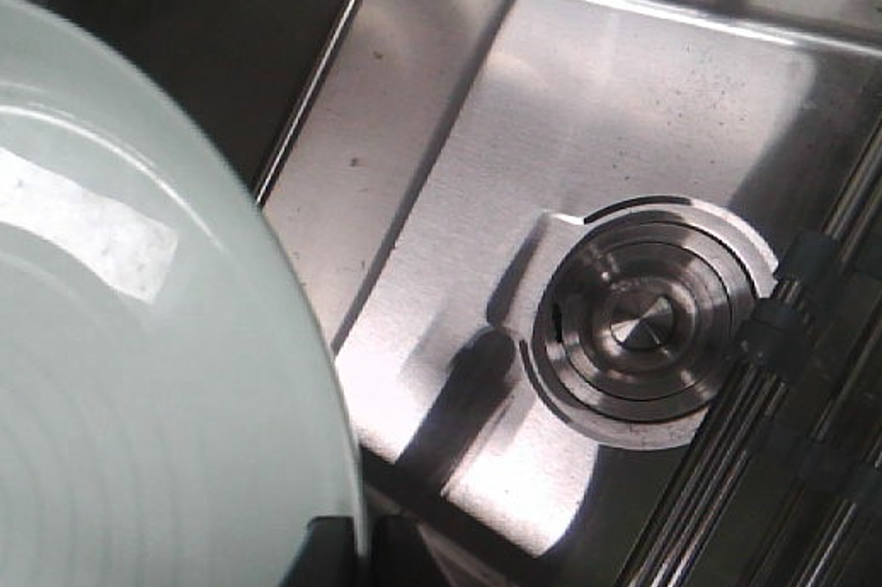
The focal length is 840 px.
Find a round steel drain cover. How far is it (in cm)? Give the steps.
Pixel: (642, 310)
Opposite edges: (585, 433), (699, 204)
Span in the image = √((699 − 585)² + (433 − 204)²) = 256 px
Actual span ≈ 13.5 cm
Depth = focal length × actual span ÷ span in the image = 840 × 13.5 ÷ 256 = 44.3 cm
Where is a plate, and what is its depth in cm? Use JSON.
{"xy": [85, 429], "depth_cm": 15.4}
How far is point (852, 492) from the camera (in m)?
0.281
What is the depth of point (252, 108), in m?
0.589
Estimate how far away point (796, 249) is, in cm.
25.3
